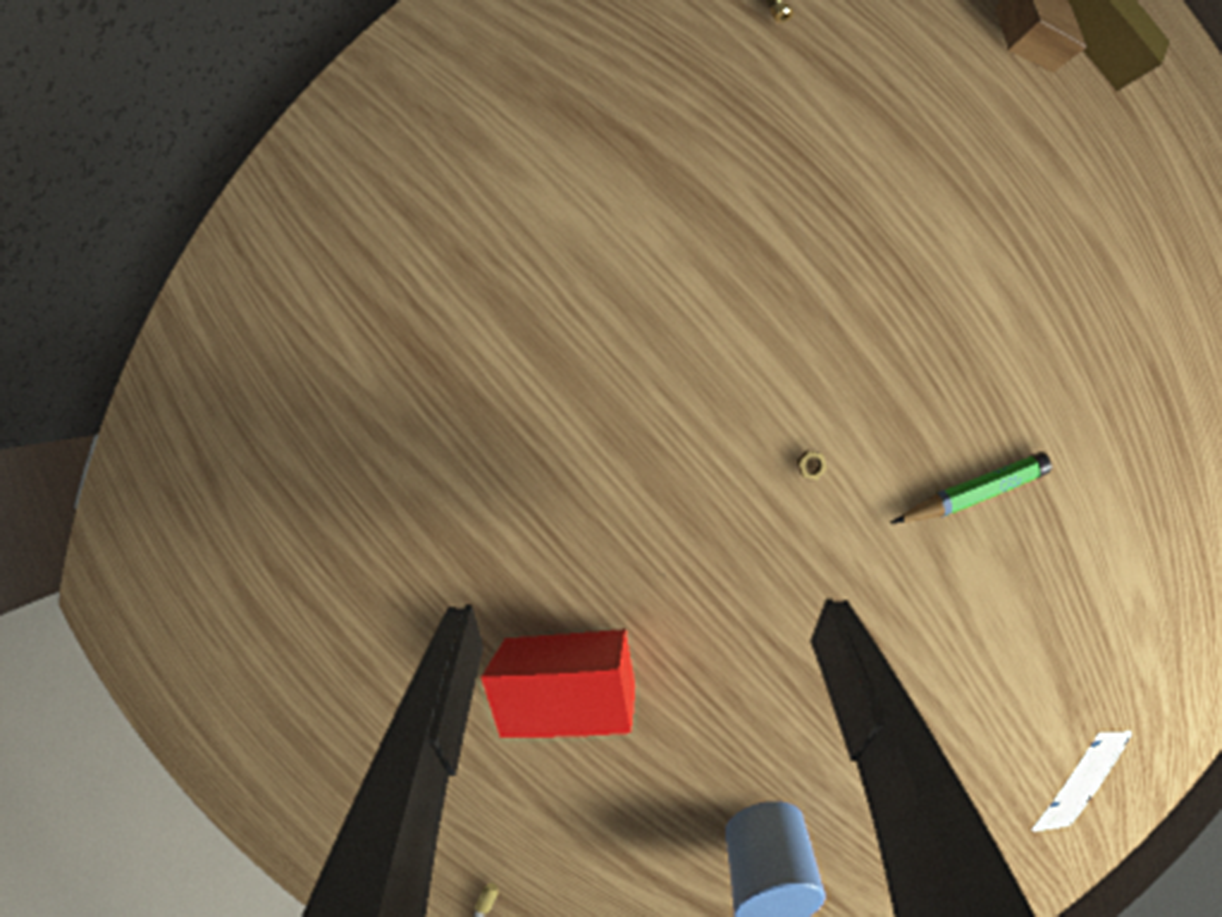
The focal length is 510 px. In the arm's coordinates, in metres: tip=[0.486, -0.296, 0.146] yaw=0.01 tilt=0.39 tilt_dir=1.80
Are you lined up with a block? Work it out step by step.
Block: pixel (562, 686)
Where the gripper would land: (654, 544)
Offset right in the picture ≈ -0.031 m
Offset up in the picture ≈ -0.045 m
Picture right, in the arm's axes = (cos(yaw), sin(yaw)) = (cos(0.01), sin(0.01)) = (1.000, 0.010)
Picture up, in the arm's axes = (-sin(yaw), cos(yaw)) = (-0.010, 1.000)
Move = offset right * picture right + offset up * picture up = -0.031 * (1.000, 0.010) + (-0.045) * (-0.010, 1.000) = (-0.031, -0.045) m
New position = tip + move = (0.486, -0.296) + (-0.031, -0.045) = (0.455, -0.341) m
Distance to move = sqrt((-0.031)^2 + (-0.045)^2) = 0.055 m
Lined up (within 0.02 m)? 0.055 >= 0.02, so no
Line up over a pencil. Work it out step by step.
Pencil: pixel (979, 488)
Where the gripper would land: (654, 544)
Offset right in the picture ≈ 0.132 m
Offset up in the picture ≈ 0.024 m
Picture right, in the arm's axes = (cos(yaw), sin(yaw)) = (cos(0.01), sin(0.01)) = (1.000, 0.010)
Picture up, in the arm's axes = (-sin(yaw), cos(yaw)) = (-0.010, 1.000)
Move = offset right * picture right + offset up * picture up = 0.132 * (1.000, 0.010) + 0.024 * (-0.010, 1.000) = (0.132, 0.025) m
New position = tip + move = (0.486, -0.296) + (0.132, 0.025) = (0.618, -0.271) m
Distance to move = sqrt(0.132^2 + 0.025^2) = 0.134 m
Lined up before the move (within 0.02 m)? 0.134 >= 0.02, so no
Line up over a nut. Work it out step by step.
Nut: pixel (819, 471)
Where the gripper would land: (654, 544)
Offset right in the picture ≈ 0.061 m
Offset up in the picture ≈ 0.029 m
Picture right, in the arm's axes = (cos(yaw), sin(yaw)) = (cos(0.01), sin(0.01)) = (1.000, 0.010)
Picture up, in the arm's axes = (-sin(yaw), cos(yaw)) = (-0.010, 1.000)
Move = offset right * picture right + offset up * picture up = 0.061 * (1.000, 0.010) + 0.029 * (-0.010, 1.000) = (0.061, 0.030) m
New position = tip + move = (0.486, -0.296) + (0.061, 0.030) = (0.547, -0.266) m
Distance to move = sqrt(0.061^2 + 0.030^2) = 0.068 m
Lined up before the move (within 0.02 m)? 0.068 >= 0.02, so no
